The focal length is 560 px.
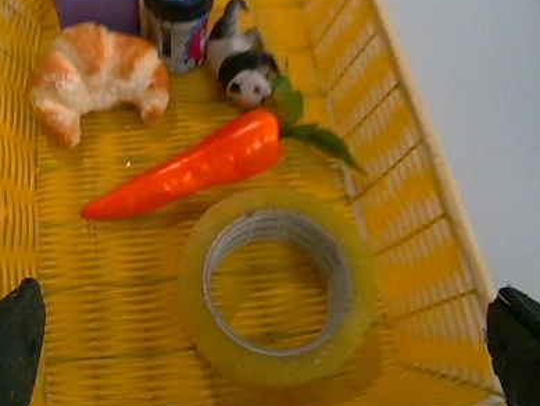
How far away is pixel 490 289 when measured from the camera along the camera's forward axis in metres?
0.310

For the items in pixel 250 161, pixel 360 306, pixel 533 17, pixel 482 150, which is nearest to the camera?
pixel 360 306

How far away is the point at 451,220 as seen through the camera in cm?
32.8

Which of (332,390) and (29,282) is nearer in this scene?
(29,282)

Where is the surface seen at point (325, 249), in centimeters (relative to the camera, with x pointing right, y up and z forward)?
(3.2, -2.7, 33.0)

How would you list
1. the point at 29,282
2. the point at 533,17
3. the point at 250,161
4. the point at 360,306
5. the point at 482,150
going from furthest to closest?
1. the point at 533,17
2. the point at 482,150
3. the point at 250,161
4. the point at 360,306
5. the point at 29,282

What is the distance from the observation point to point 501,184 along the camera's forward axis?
1.347ft

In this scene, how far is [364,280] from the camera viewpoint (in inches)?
12.23

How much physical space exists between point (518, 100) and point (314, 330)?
0.247 m

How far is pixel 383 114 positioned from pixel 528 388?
297 millimetres

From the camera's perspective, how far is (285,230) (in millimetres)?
340

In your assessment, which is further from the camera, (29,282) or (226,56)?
(226,56)

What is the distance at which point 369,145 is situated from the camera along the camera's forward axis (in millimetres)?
384

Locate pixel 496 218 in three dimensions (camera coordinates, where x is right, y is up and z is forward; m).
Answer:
(0.154, -0.011, 0.398)

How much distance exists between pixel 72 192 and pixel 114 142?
48 millimetres

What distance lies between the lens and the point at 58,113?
35.1 centimetres

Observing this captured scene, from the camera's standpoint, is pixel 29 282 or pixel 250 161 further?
pixel 250 161

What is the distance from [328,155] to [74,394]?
0.228m

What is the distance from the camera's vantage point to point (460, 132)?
42.6cm

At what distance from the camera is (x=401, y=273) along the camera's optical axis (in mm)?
355

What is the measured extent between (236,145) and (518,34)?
279 mm

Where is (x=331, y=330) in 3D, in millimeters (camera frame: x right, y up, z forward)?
(32, -68, 303)

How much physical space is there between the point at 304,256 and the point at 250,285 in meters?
0.041
